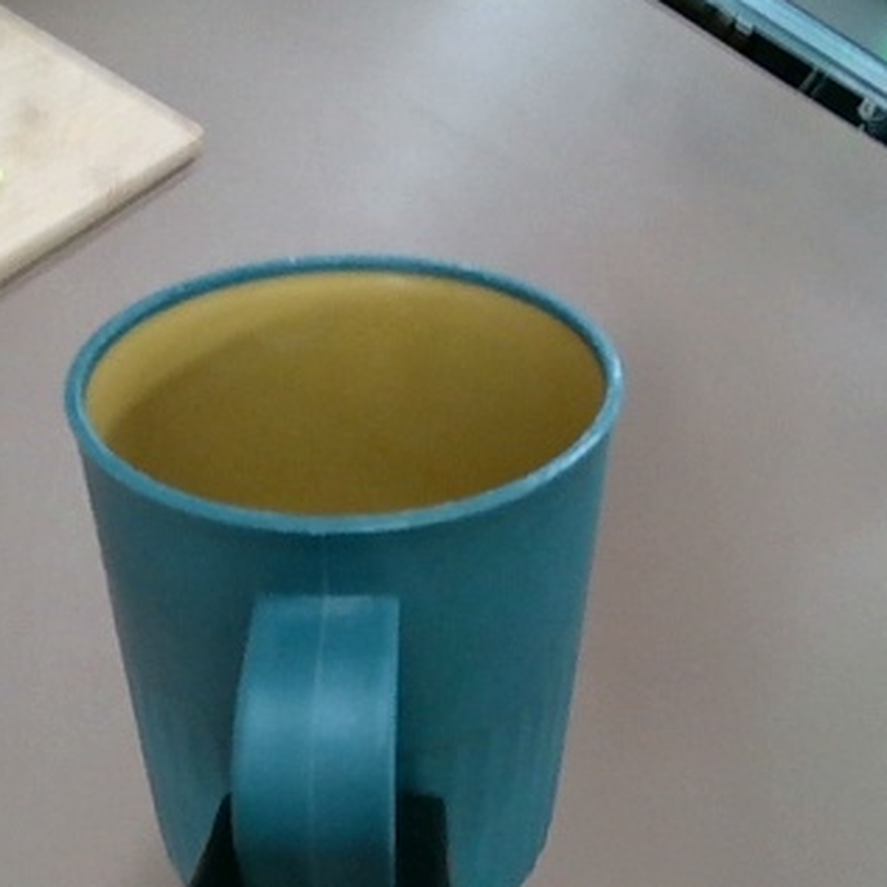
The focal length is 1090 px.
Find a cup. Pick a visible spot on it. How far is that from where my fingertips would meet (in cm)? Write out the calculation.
Where the fingertips would meet: pixel (330, 858), depth ~ 16.4 cm
Cup: pixel (343, 450), depth ~ 19.8 cm
Ahead = object depth - fingertip depth = 19.8 - 16.4 = 3.4 cm
Right of the fingertips ~ 0.0 cm
Down from the fingertips ~ -6.2 cm
Distance = sqrt(ahead**2 + right**2 + down**2) = sqrt(3.4**2 + 0.0**2 + (-6.2)**2) = 7.1 cm
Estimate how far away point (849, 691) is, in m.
0.535
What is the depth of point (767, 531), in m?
0.609
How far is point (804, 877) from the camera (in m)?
0.434
